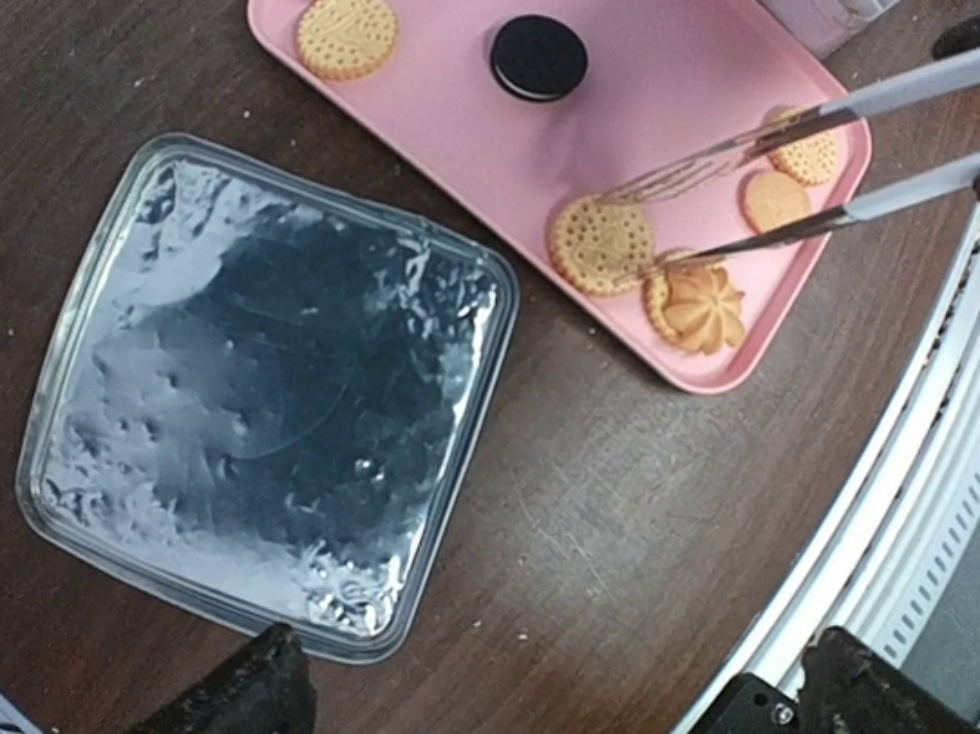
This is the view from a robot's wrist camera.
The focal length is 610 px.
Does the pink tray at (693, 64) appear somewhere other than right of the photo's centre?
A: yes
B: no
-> B
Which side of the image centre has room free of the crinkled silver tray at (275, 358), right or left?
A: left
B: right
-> B
